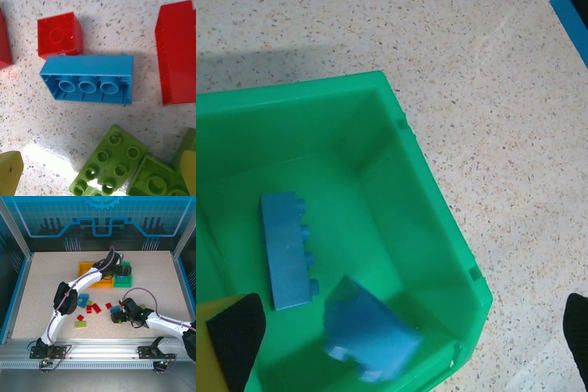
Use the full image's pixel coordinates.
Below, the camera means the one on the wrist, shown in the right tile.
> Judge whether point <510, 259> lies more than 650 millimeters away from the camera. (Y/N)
N
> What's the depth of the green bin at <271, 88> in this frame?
155 millimeters
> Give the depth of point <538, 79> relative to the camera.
362 millimeters
